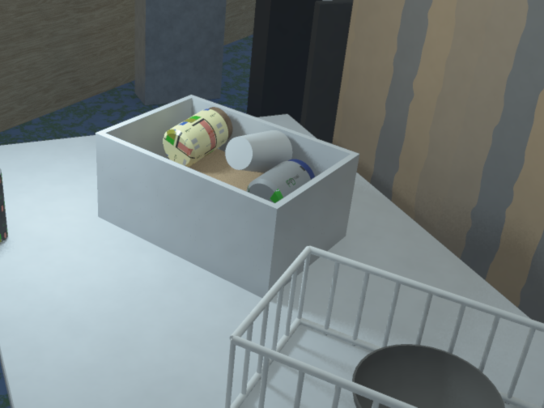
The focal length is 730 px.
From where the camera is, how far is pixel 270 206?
1.084 m

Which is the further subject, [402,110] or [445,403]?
[402,110]

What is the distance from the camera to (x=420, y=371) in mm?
1010

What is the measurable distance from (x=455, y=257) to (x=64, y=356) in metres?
0.709

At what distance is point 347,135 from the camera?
1895mm

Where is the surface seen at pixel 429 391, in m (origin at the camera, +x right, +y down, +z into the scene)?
(0.215, 0.256, 1.001)

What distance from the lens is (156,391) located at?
3.169 feet

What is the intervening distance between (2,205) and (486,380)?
2.631 ft

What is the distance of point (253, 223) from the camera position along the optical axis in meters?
1.117

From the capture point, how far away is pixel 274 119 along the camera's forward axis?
1.807 metres

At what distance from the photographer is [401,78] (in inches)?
65.14

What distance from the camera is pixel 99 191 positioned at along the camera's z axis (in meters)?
1.302

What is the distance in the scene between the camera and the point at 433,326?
114.6cm

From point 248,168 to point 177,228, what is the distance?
159mm

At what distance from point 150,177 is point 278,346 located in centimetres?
36.4

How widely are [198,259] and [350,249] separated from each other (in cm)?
28.4

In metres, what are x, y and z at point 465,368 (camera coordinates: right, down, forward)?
(0.259, 0.222, 0.989)

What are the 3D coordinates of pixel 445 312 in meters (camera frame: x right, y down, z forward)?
(0.279, 0.175, 1.181)

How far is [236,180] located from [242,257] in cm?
19.2
